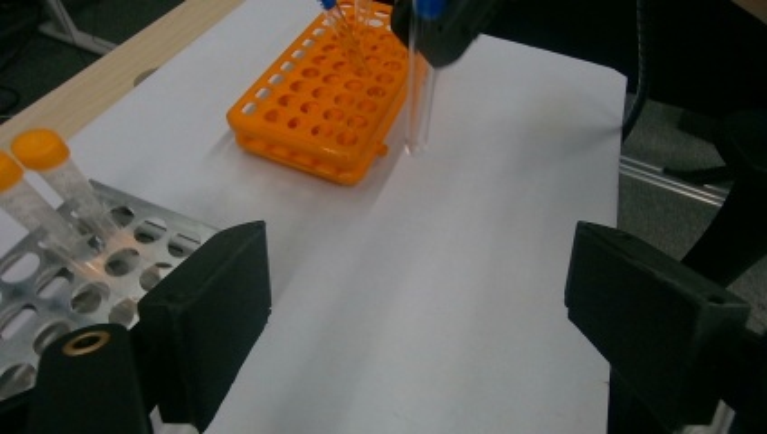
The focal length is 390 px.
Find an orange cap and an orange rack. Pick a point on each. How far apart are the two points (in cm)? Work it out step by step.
Orange cap: at (40, 150), depth: about 19.4 cm
Orange rack: at (312, 114), depth: about 33.8 cm
Offset across the image: about 12.3 cm
Depth offset = 33.8 - 19.4 = 14.4 cm
Straight-line distance = sqrt(offset across the image^2 + depth offset^2) = sqrt(12.3^2 + 14.4^2) = 18.9 cm
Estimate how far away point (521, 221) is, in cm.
35.0
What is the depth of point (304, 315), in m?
0.286
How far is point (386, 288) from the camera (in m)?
0.303
